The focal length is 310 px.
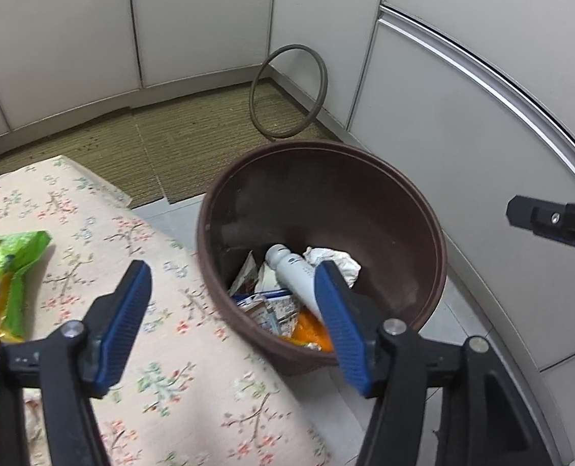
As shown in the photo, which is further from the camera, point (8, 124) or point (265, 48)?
point (265, 48)

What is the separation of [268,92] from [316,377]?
83.3 cm

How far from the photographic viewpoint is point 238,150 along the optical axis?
0.757 meters

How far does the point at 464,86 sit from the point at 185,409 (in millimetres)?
571

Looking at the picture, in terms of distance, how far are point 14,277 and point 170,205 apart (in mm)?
448

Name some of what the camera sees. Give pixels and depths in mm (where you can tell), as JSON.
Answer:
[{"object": "woven mat", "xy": [169, 143], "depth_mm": 730}, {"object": "floral tablecloth", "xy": [144, 377], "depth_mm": 218}, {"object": "brown ring", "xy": [289, 98]}, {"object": "white bottle", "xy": [291, 270], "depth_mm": 461}, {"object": "brown round bin", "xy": [423, 224], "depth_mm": 339}]

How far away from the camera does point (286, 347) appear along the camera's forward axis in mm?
227

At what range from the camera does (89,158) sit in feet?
2.156

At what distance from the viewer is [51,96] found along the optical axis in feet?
1.870

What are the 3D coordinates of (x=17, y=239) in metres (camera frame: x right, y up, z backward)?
(-0.242, -0.016, -0.206)

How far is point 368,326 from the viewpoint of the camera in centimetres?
8.4

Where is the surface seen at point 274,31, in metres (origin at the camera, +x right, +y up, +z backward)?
(-0.017, 0.591, -0.787)

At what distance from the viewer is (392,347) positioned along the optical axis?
0.076 m

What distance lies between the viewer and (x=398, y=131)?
595mm

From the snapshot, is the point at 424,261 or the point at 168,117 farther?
the point at 168,117

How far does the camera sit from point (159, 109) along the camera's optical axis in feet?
2.637

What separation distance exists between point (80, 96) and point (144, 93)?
0.611 ft

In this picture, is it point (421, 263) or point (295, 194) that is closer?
point (421, 263)
